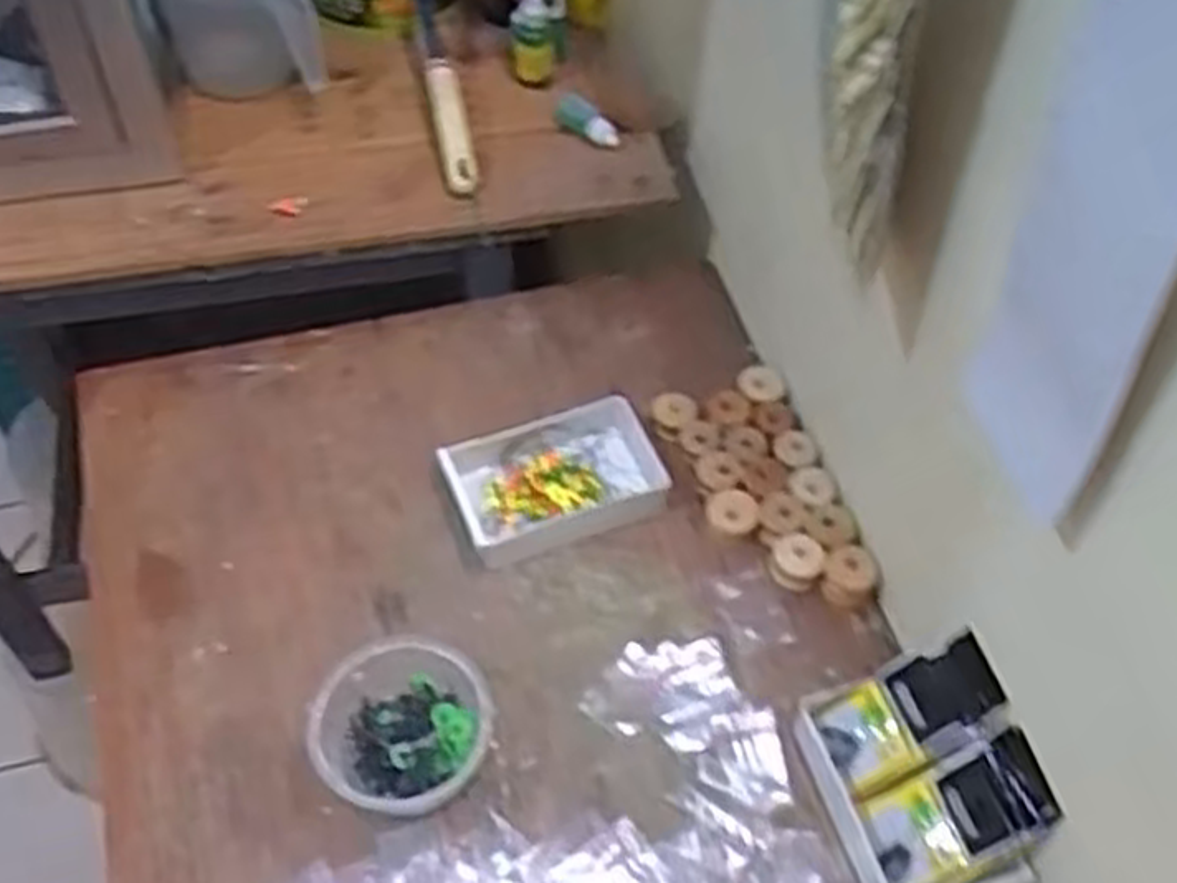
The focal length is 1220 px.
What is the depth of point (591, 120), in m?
0.97
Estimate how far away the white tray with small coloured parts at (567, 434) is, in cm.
85.0
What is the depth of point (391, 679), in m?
0.69
